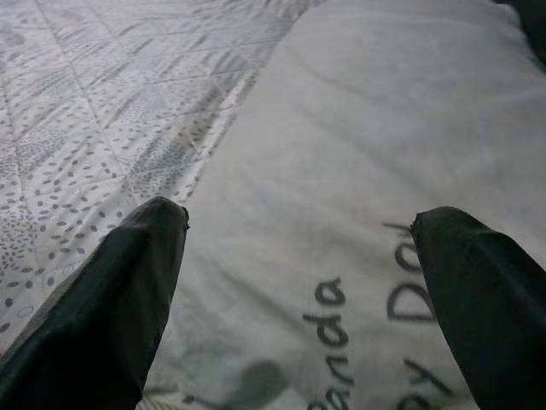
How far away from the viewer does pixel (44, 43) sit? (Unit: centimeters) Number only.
63.0

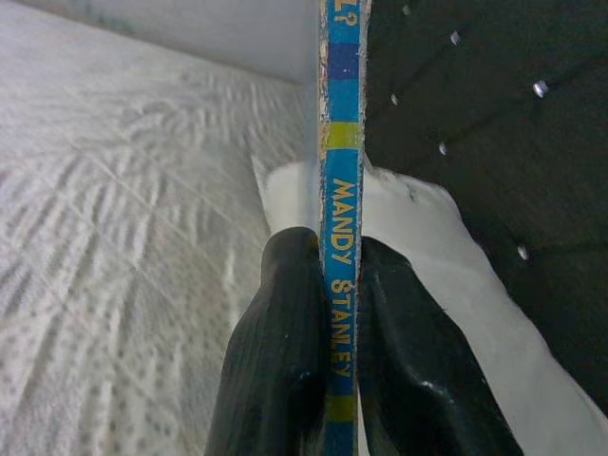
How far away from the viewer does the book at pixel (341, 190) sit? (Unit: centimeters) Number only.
7.8

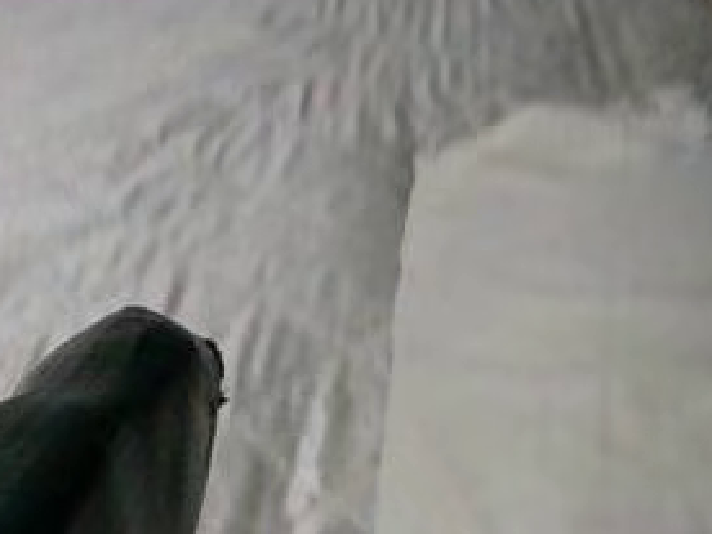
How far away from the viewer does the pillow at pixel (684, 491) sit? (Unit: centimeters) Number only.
35.5

